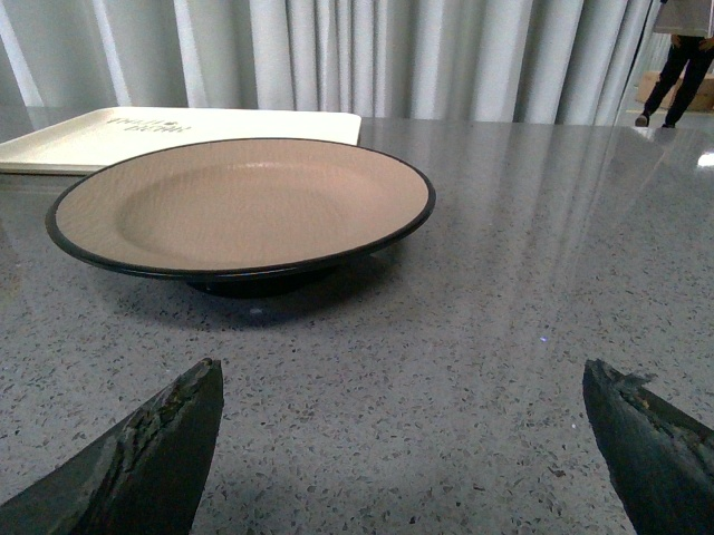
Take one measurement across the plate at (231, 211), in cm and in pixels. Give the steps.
Physical size ≈ 20.4 cm
Opposite edges: (49, 233), (434, 191)
Size in the image = √((434 - 49)² + (233 - 191)²) = 387 px
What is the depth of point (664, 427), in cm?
7.6
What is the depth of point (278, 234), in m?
0.288
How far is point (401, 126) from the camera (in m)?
0.658
